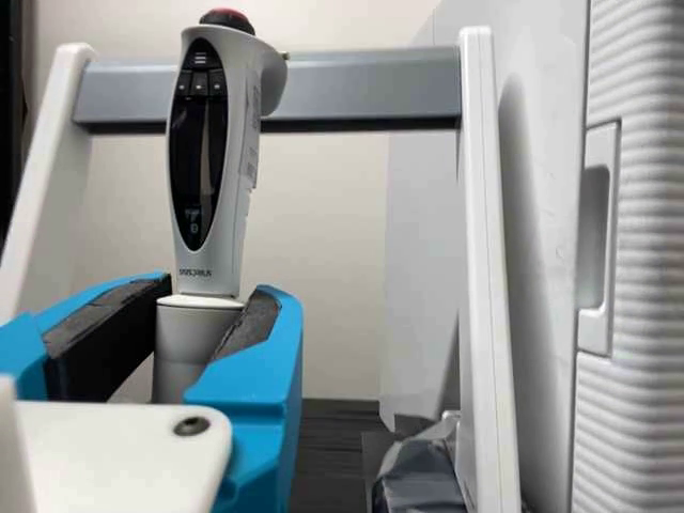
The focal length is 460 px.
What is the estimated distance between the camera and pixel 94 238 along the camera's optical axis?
1001 millimetres

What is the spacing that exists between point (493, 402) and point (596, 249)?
9.0 centimetres

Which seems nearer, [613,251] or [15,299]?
[613,251]

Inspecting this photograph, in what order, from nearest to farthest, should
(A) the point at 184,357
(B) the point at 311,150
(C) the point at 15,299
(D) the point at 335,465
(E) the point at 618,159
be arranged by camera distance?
(A) the point at 184,357, (E) the point at 618,159, (C) the point at 15,299, (D) the point at 335,465, (B) the point at 311,150

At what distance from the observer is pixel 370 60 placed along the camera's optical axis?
29.4cm

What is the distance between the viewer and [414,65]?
0.290 metres

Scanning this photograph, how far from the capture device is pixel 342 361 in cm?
97.1

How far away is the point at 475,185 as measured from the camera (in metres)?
0.260

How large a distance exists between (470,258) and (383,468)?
146mm

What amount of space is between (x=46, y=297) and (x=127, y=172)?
2.545 feet

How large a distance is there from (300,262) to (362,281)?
137 millimetres

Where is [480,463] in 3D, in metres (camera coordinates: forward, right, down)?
(0.223, 0.066, 0.098)

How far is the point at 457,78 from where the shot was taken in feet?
0.934

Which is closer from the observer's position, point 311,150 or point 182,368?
point 182,368

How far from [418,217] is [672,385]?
287 mm

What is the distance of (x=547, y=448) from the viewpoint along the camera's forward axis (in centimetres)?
26.2

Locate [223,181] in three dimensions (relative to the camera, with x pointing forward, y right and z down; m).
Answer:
(0.128, -0.032, -0.021)

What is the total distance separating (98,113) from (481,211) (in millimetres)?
249

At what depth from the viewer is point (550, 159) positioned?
265mm

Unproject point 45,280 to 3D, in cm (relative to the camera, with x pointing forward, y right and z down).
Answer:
(28.7, -18.0, 1.4)

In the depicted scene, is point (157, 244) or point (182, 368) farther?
point (157, 244)

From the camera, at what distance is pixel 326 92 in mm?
292

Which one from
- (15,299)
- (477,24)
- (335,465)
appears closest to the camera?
(15,299)
